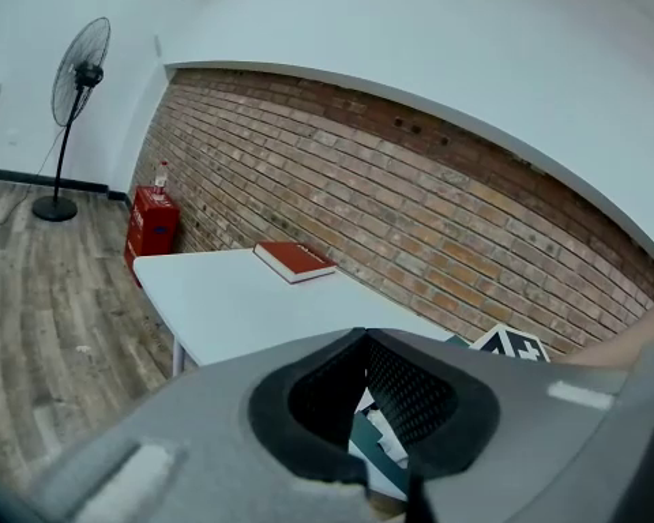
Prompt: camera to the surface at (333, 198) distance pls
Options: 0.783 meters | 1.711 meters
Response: 0.783 meters

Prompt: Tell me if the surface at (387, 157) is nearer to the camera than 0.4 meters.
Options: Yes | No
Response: No

